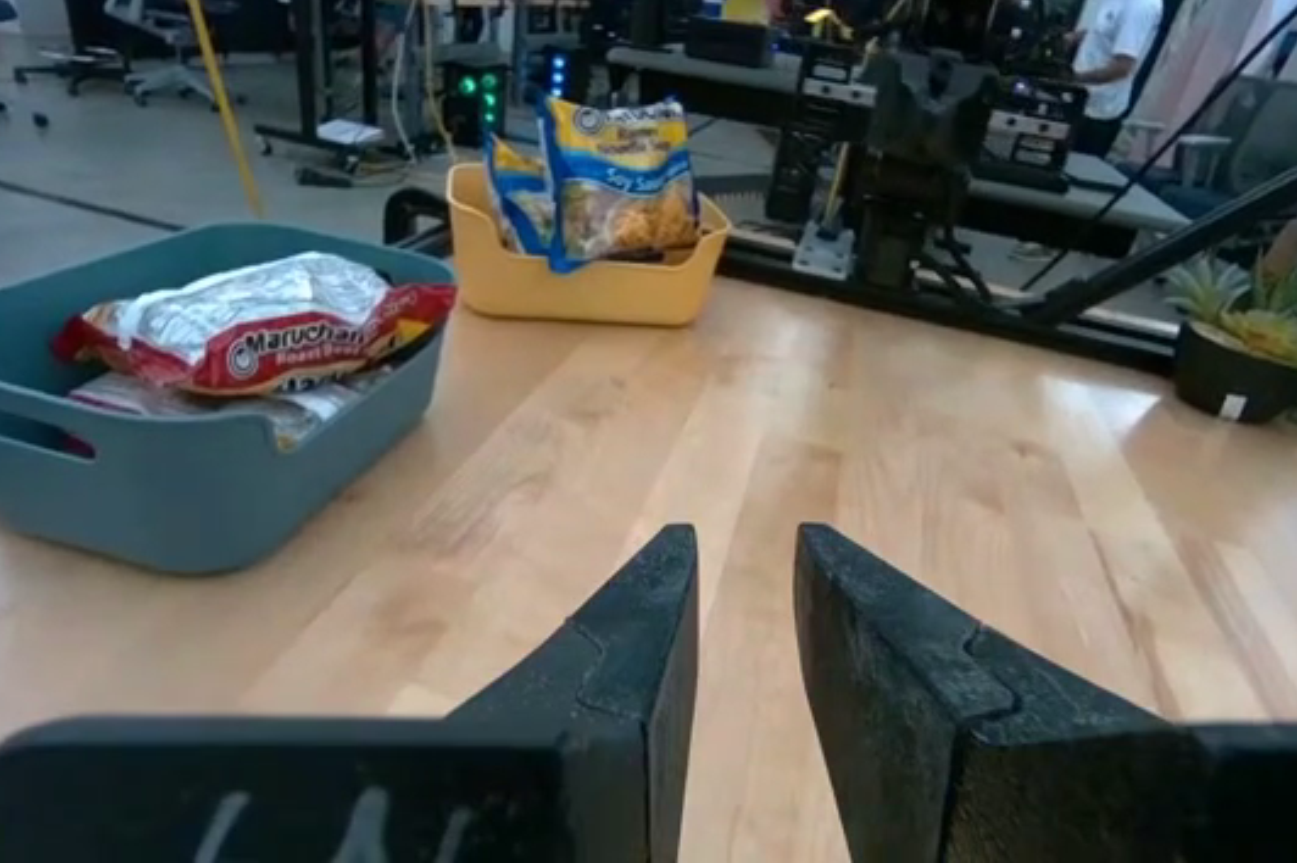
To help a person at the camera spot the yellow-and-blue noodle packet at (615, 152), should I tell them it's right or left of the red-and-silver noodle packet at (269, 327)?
right
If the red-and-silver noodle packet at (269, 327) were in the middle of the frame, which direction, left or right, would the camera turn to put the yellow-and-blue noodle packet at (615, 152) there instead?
right
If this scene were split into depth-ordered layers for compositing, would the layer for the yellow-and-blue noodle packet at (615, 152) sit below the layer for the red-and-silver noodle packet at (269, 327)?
yes
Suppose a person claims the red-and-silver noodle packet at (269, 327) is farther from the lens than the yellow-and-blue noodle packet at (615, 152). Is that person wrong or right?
wrong
